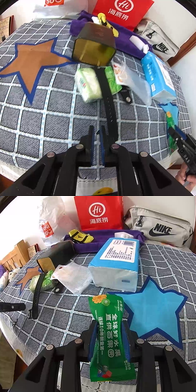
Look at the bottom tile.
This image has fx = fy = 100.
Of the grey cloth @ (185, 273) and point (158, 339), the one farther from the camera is the grey cloth @ (185, 273).
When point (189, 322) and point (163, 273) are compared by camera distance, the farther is point (163, 273).
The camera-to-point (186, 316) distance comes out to 11.6 centimeters.
